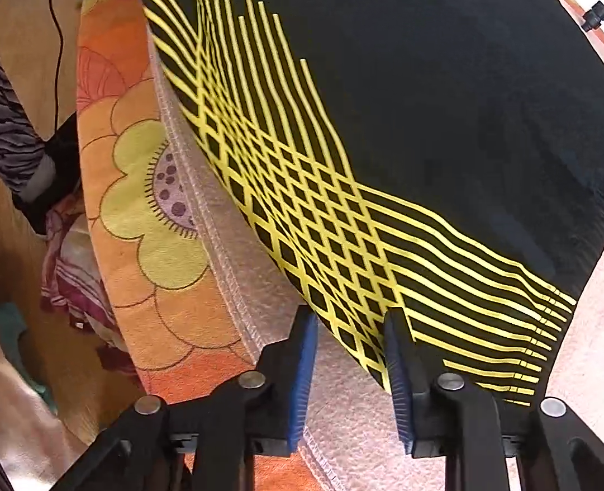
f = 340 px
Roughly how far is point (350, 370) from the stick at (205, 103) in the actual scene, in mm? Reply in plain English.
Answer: There isn't a stick in this view.
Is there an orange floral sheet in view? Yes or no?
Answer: Yes
